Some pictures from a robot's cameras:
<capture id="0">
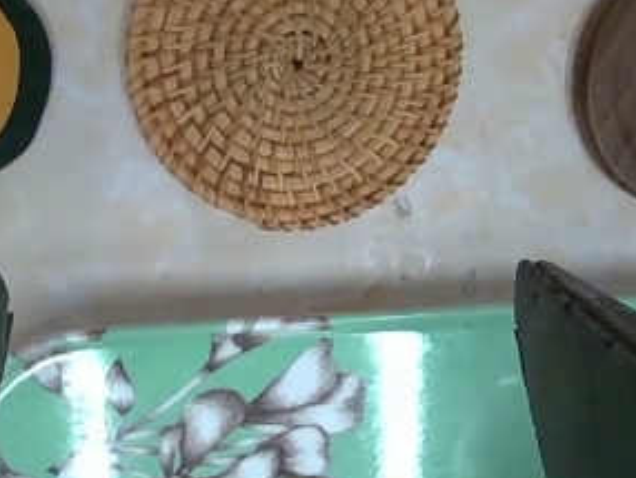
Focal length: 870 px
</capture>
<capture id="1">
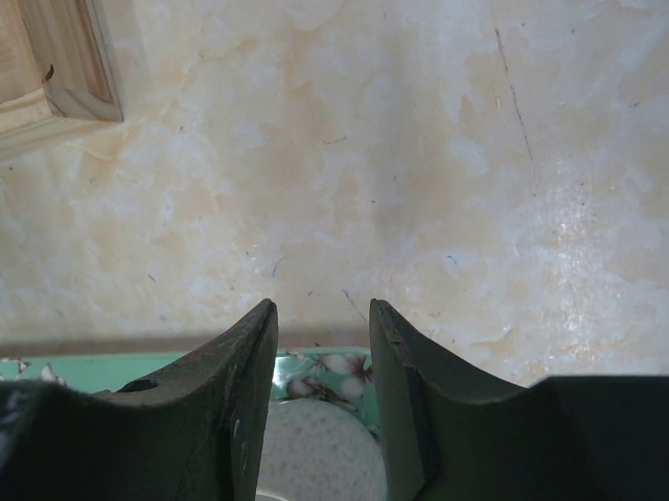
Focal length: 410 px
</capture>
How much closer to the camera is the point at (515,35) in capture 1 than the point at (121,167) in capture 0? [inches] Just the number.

2.7

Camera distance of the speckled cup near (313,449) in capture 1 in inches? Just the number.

8.3

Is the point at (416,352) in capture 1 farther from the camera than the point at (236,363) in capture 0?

no

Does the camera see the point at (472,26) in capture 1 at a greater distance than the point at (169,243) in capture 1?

no

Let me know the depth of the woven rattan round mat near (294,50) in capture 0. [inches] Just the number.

10.5

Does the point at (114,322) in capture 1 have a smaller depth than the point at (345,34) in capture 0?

no

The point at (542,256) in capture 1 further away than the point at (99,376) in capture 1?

no

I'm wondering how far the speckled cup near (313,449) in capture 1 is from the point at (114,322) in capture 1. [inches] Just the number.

7.9

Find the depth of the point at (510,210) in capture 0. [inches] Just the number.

12.0

